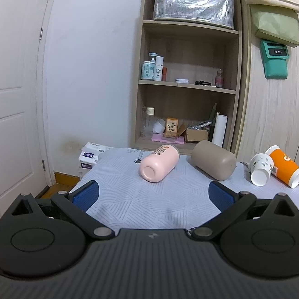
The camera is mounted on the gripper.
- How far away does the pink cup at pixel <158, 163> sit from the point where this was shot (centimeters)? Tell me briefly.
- The distance from the camera to the pink cup at pixel <158, 163> is 36.3cm.
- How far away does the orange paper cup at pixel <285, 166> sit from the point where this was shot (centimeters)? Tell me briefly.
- The distance from the camera to the orange paper cup at pixel <285, 166> is 37.8cm.
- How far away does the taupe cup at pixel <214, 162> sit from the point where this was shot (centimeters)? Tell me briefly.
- The distance from the camera to the taupe cup at pixel <214, 162> is 38.9cm.
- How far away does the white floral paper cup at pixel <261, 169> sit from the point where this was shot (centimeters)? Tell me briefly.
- The distance from the camera to the white floral paper cup at pixel <261, 169> is 36.4cm.
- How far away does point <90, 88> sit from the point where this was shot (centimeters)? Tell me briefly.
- The distance from the camera to point <90, 88> is 116.5cm.
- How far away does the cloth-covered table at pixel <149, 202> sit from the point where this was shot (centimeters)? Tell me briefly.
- The distance from the camera to the cloth-covered table at pixel <149, 202> is 31.4cm.
